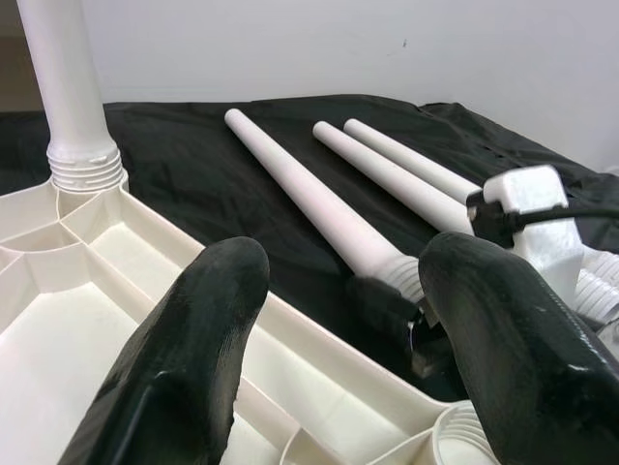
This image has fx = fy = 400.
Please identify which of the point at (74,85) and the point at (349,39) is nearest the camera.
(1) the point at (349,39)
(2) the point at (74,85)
2

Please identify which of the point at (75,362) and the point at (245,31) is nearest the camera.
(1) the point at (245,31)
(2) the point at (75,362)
2

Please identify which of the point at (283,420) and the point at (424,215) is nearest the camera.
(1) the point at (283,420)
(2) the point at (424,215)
1

